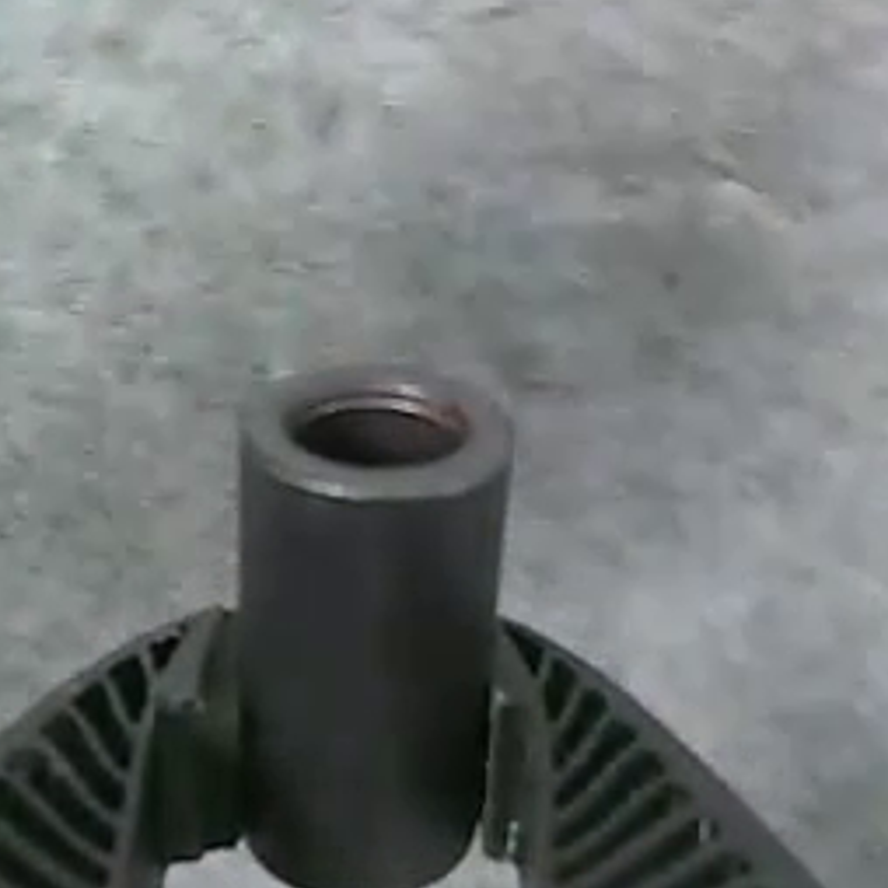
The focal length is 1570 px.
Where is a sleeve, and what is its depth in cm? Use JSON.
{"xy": [375, 575], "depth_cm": 11.1}
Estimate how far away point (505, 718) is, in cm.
12.1
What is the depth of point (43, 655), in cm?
23.8
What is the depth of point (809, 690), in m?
0.238
